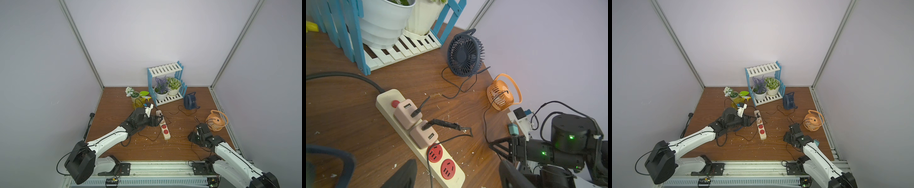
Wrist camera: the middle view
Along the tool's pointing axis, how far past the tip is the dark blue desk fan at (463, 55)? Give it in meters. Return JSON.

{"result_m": 0.338}

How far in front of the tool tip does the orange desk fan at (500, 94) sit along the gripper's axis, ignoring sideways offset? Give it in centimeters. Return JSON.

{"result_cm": 36.7}

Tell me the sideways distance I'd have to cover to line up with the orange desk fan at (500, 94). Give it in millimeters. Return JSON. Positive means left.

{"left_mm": -191}

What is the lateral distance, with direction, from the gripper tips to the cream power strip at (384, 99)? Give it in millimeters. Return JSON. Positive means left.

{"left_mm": 146}

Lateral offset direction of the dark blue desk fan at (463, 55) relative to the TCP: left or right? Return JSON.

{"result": "right"}

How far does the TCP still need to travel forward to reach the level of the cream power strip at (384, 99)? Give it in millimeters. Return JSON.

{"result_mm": 130}

